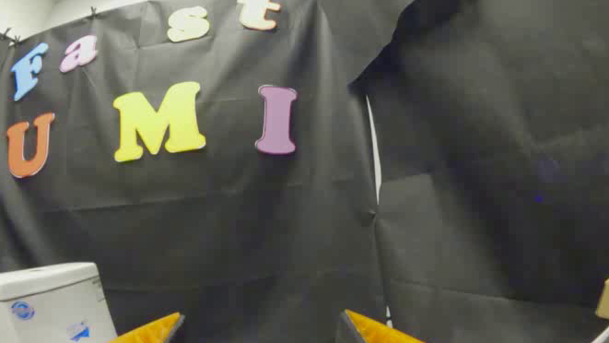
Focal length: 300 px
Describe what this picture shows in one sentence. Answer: A black sheet hangs as a backdrop with colourful letters spelling "Fast UMI" on it, with a white box-like object at the lower left and yellow-orange gripper tips at the bottom edge.
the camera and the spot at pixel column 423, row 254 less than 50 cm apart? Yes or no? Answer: no
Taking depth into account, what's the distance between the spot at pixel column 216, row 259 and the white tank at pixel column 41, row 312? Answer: 75.9 cm
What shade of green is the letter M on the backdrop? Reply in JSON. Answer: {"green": false, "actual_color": "yellow"}
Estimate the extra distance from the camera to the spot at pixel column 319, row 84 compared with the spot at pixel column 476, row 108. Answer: 63.2 cm
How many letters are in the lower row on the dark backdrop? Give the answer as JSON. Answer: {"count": 3}
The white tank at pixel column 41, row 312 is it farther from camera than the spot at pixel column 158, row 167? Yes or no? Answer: no
